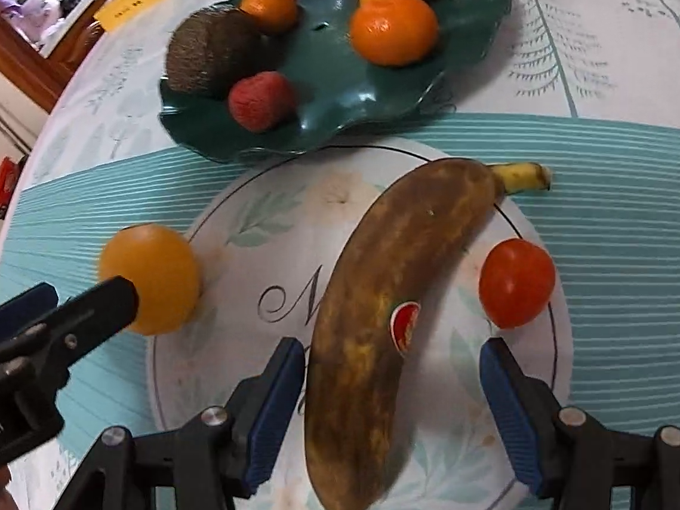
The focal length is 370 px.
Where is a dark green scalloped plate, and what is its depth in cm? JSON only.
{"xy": [342, 90], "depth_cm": 18.3}
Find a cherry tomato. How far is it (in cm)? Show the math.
Location: (517, 273)
Opposite edges: (499, 327), (530, 242)
Size in the image = sqrt((530 - 499)^2 + (327 - 242)^2) = 90 px
Actual size ≈ 3.0 cm
Depth = focal length * actual size / size in the image = 370 * 3.0 / 90 = 12.3 cm
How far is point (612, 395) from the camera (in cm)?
11.2
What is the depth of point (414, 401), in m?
0.128
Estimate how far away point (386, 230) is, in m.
0.118
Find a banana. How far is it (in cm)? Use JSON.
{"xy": [418, 224], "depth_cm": 11.8}
